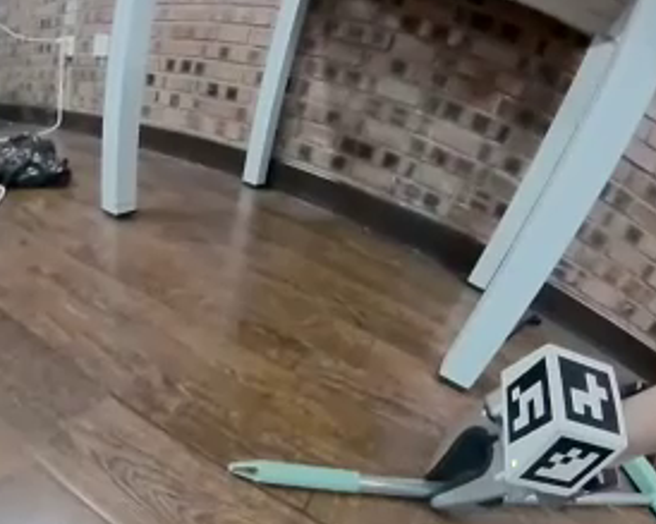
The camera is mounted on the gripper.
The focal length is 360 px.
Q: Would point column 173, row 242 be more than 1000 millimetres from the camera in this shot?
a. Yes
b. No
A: b
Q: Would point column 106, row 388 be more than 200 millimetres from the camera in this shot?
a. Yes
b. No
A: a
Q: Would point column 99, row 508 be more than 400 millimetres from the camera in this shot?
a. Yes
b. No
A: b
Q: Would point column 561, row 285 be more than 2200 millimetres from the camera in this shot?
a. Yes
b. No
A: b
